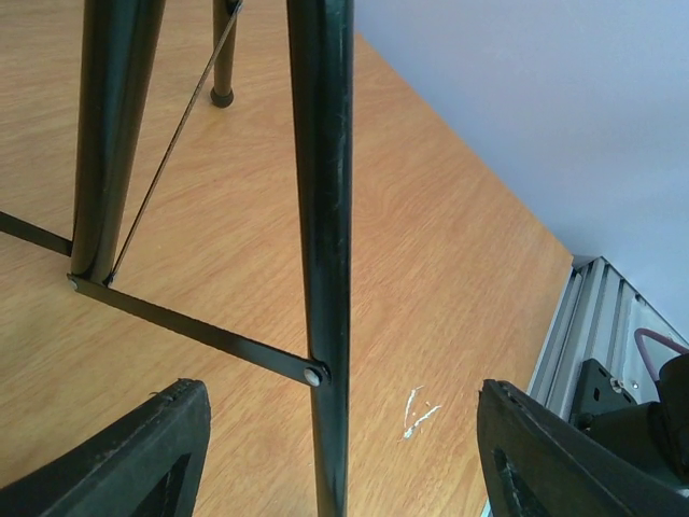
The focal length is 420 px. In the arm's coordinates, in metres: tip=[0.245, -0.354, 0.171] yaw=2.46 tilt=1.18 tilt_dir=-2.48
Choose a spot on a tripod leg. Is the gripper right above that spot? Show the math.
Tripod leg: pixel (321, 24)
Where the gripper would land: (183, 498)
Offset right in the image ≈ -0.033 m, after correcting for the viewing angle (in raw pixels, the point is right of the landing spot)
Offset up in the image ≈ 0.053 m
Image right, in the arm's axes = (cos(yaw), sin(yaw)) = (cos(2.46), sin(2.46)) = (-0.777, 0.630)
Image up, in the arm's axes = (-sin(yaw), cos(yaw)) = (-0.630, -0.777)
Move = offset right × image right + offset up × image up = -0.033 × (-0.777, 0.630) + 0.053 × (-0.630, -0.777) = (-0.008, -0.062) m
New position = tip + move = (0.245, -0.354) + (-0.008, -0.062) = (0.237, -0.416) m
Length of the move = √((-0.008)² + (-0.062)²) = 0.063 m
Lined up (within 0.02 m)? 0.063 ≥ 0.02, so no
